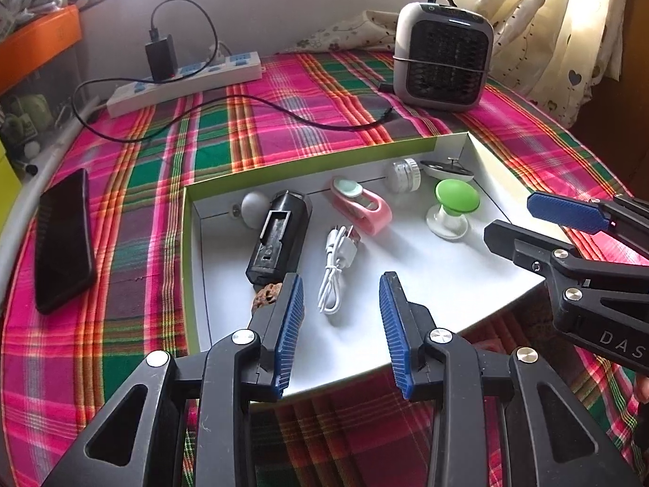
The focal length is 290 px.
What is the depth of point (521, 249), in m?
0.12
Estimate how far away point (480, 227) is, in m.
0.21
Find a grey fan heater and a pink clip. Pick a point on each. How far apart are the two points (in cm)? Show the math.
Grey fan heater: pixel (443, 45), depth: about 27.7 cm
Pink clip: pixel (364, 208), depth: about 19.6 cm
Difference across the image: about 20.7 cm
Depth difference = 27.7 - 19.6 = 8.1 cm
Straight-line distance = sqrt(difference across the image^2 + depth difference^2) = sqrt(20.7^2 + 8.1^2) = 22.2 cm
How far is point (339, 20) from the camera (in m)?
0.50
